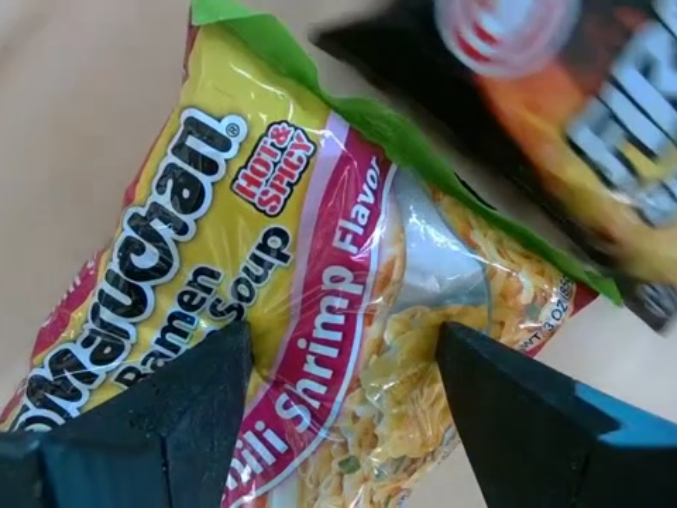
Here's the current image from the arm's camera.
[request] How far does the spot at (557, 244) lie from the point of view of this shot, in millimetres?
[reply] 132
[request] depth of the yellow-green Maruchan chili shrimp packet at (268, 240)
I need it in millimetres.
[reply] 94
[request] Which sits in front relative to the camera, the spot at (508, 202) or the spot at (120, 68)?
[reply] spot at (120, 68)
[request] So how far away from us is the spot at (398, 99) in this picture, in millimetres?
[reply] 116
[request] What's the z-distance of the spot at (350, 483) from the camera, in millimetres?
[reply] 109
[request] From the camera, how far is the spot at (415, 282), in millimetres?
[reply] 100
